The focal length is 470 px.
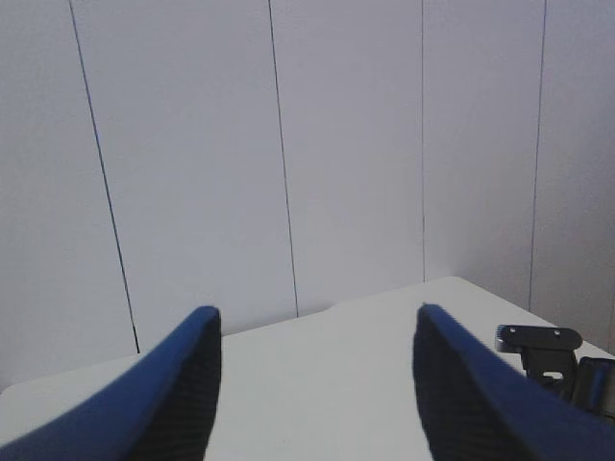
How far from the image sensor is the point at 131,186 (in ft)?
3.35

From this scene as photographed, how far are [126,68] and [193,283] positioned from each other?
49.5 cm

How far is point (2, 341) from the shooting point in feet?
3.29

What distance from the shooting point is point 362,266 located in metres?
1.28

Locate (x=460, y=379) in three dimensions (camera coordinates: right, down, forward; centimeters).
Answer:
(2.9, 3.1, 9.0)

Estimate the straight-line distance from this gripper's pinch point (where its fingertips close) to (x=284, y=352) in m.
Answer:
0.98

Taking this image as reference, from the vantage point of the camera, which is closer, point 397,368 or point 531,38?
point 397,368

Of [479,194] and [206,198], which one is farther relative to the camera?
[479,194]

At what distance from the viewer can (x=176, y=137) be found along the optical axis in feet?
3.37

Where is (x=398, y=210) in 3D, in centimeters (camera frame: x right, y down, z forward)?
(24.3, -0.9, 128.1)

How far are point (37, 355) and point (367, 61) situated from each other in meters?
1.00

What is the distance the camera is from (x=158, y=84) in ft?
3.24

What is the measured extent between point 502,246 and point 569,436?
1489 mm

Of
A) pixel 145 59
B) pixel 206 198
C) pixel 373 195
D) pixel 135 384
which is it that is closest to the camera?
pixel 135 384

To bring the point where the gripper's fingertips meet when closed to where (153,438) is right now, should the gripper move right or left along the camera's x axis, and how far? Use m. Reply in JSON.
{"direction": "left", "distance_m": 0.027}

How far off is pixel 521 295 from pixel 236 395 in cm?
102.5

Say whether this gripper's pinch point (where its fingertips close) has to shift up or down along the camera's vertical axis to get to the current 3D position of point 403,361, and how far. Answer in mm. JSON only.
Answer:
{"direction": "down", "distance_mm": 276}

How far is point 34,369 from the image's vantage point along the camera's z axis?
40.92 inches

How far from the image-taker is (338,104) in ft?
3.74

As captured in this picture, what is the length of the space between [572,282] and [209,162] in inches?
50.36

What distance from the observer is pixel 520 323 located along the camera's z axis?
3.633 feet

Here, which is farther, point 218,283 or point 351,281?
point 351,281

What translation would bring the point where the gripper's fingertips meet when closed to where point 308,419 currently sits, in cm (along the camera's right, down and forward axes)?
(-0.2, 33.1, 72.3)

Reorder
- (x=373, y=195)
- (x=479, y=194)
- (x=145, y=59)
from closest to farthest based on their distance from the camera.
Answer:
(x=145, y=59)
(x=373, y=195)
(x=479, y=194)

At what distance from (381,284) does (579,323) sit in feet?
2.77

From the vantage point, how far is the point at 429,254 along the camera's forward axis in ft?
4.45

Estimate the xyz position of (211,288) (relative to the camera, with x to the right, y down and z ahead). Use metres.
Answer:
(-0.233, 0.179, 1.143)
